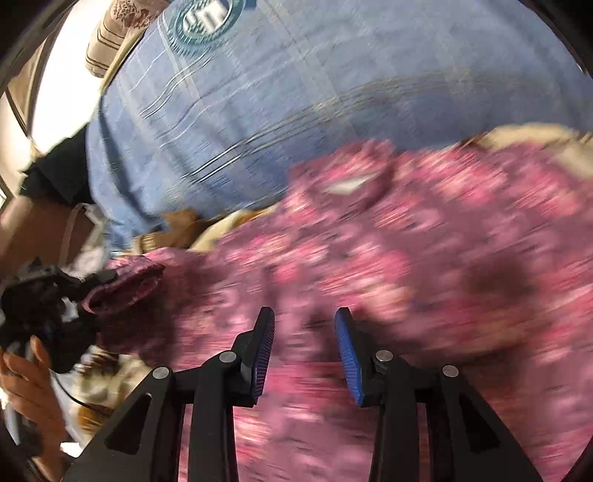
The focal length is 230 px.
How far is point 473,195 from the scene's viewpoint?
131 mm

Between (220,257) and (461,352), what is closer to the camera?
(461,352)

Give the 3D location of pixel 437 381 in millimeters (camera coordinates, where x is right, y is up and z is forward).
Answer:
(48, -45, 59)

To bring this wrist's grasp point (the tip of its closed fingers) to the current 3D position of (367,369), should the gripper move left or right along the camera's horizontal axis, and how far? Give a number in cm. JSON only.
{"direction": "right", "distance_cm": 2.4}

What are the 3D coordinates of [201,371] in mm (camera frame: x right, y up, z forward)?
(-34, -42, 66)

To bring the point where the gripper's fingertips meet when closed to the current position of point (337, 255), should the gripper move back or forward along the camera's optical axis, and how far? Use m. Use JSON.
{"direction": "forward", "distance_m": 0.032}

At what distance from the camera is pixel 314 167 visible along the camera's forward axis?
249 mm

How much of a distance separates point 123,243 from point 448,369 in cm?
54.8

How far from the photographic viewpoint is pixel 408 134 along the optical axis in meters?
0.204

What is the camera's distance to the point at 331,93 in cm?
20.1

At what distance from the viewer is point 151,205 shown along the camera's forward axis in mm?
365

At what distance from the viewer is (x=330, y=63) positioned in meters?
0.181

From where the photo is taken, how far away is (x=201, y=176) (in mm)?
303

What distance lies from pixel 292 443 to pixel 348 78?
30.5cm

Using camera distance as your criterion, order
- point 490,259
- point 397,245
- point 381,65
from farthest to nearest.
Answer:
point 381,65 > point 397,245 > point 490,259

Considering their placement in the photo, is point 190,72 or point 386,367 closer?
point 386,367

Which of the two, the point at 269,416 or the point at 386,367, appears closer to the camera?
the point at 386,367

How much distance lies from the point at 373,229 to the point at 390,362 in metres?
0.109

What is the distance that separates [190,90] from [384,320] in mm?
352

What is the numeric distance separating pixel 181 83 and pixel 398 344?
0.386 metres

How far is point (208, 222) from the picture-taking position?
33.2 cm

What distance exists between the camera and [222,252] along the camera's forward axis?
23.9cm

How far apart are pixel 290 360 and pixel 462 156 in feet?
0.756

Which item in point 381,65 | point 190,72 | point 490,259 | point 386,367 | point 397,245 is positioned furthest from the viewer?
point 190,72

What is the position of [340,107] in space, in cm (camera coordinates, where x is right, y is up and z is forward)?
(4.5, 15.6, 20.8)

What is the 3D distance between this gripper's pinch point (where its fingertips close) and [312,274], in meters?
0.037

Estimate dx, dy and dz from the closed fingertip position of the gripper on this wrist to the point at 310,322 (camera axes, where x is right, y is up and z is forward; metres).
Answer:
(0.006, -0.007, 0.004)
